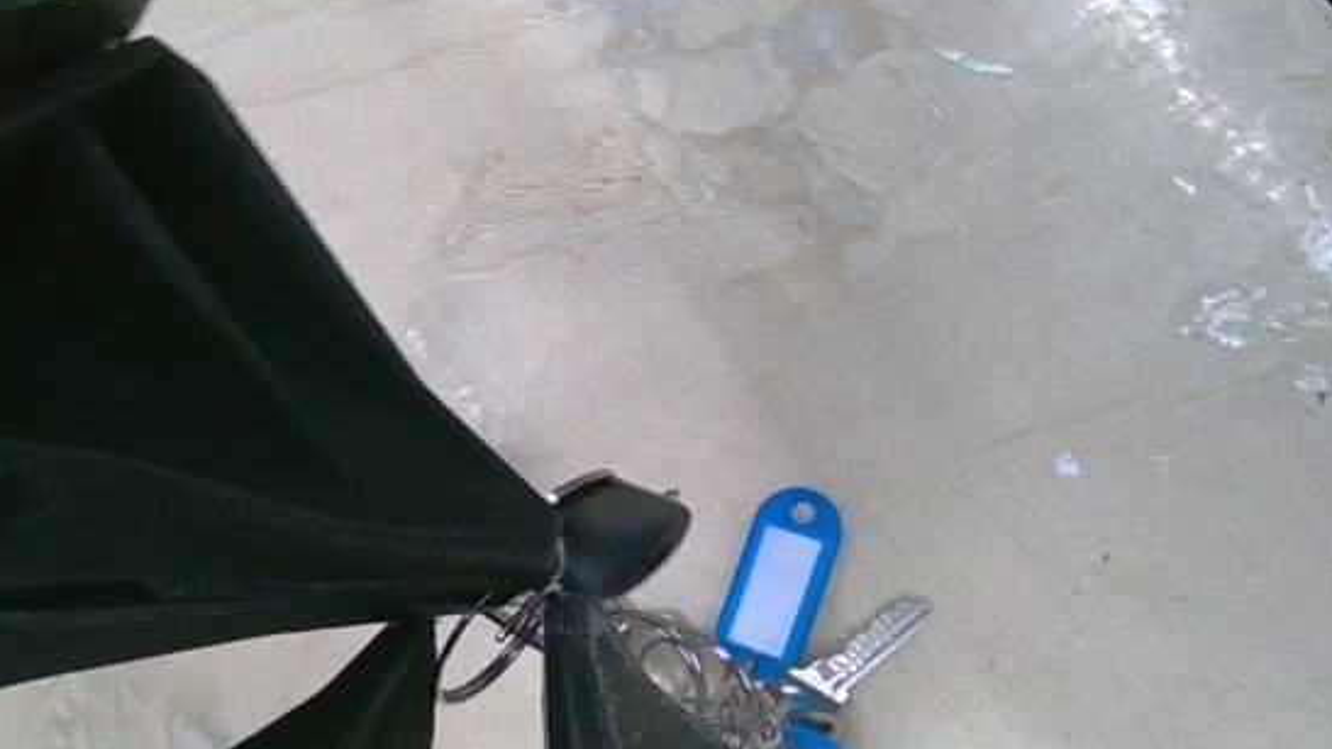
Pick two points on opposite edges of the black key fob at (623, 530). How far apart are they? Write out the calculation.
Physical span ~ 1.7 cm
Opposite edges: (617, 479), (630, 588)
Span in the image = sqrt((630 - 617)**2 + (588 - 479)**2) = 110 px
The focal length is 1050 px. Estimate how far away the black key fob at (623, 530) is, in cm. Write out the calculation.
Distance from the camera = focal length * physical span / span in the image = 1050 * 1.7 / 110 = 16.2 cm
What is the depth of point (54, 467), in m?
0.081
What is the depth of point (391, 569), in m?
0.118
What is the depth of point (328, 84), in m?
0.328
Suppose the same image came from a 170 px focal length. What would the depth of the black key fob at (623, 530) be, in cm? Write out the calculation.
Distance from the camera = focal length * physical span / span in the image = 170 * 1.7 / 110 = 2.6 cm
